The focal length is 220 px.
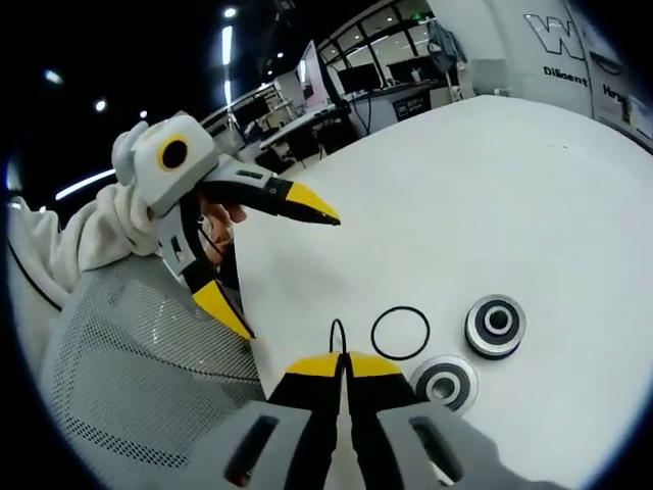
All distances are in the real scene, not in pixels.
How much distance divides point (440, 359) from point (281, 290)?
17.5 cm

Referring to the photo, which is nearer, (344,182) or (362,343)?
(362,343)

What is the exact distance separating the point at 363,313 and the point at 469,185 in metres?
0.208

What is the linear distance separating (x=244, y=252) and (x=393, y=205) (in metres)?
0.241

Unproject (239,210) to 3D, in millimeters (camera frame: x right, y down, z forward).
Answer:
(-99, -40, 198)

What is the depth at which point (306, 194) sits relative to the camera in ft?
0.546

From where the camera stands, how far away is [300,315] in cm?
19.3

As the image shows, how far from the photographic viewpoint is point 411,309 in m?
0.153

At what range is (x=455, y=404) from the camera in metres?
0.079

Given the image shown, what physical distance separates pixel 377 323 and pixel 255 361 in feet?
0.383

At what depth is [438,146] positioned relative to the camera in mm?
344

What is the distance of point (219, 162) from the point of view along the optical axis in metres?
0.168

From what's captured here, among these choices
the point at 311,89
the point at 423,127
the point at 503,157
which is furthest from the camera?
the point at 311,89

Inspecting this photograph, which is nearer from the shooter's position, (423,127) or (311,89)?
(423,127)

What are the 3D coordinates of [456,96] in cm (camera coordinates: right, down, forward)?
(126.3, -164.3, 159.5)

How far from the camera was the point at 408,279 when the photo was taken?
0.175 m

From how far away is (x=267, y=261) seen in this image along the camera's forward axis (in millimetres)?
280
